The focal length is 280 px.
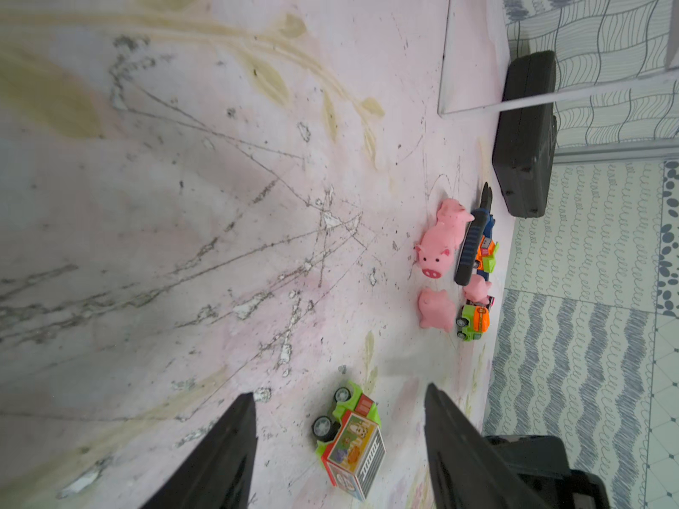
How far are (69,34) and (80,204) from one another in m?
0.045

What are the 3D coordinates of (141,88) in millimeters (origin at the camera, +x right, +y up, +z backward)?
(-66, 52, -94)

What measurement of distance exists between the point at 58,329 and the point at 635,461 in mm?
859

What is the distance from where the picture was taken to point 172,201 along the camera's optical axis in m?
0.105

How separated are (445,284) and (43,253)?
0.344 m

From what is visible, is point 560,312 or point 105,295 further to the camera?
point 560,312

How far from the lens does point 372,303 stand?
221 millimetres

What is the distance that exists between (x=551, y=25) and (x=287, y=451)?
65.6 centimetres

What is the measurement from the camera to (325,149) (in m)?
0.163

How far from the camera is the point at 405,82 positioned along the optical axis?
0.224m

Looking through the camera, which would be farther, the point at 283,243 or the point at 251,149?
the point at 283,243

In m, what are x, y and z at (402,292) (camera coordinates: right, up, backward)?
(0.056, -0.032, -0.258)

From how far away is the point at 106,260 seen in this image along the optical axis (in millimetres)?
93

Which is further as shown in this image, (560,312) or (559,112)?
(560,312)

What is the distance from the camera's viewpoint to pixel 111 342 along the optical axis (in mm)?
96

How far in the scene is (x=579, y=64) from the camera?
503mm

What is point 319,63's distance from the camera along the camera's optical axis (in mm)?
153

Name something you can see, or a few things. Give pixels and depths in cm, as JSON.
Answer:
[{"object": "truck", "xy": [349, 436], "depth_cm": 17.0}]
